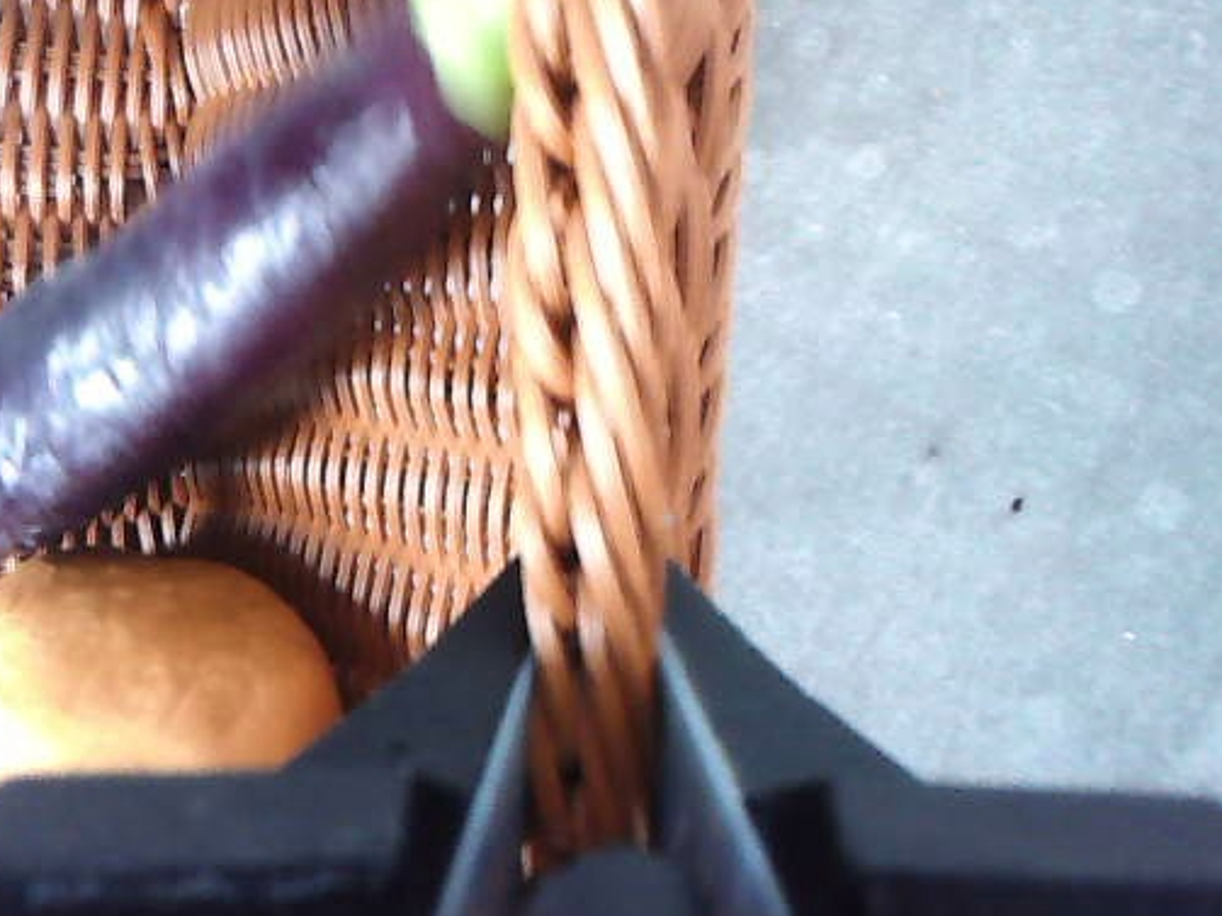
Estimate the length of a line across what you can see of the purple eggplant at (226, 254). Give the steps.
Actual size ≈ 3.4 cm
Opposite edges: (170, 187), (312, 356)
Apparent size = √((312 − 170)² + (356 − 187)²) = 221 px
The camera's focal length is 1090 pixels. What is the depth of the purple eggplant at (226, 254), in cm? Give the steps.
Depth = focal length × actual size / apparent size = 1090 × 3.4 / 221 = 16.8 cm
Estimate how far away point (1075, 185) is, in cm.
28.6
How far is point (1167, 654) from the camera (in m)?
0.264
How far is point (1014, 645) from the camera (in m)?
0.278
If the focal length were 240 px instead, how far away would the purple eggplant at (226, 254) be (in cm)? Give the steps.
Depth = focal length × actual size / apparent size = 240 × 3.4 / 221 = 3.7 cm
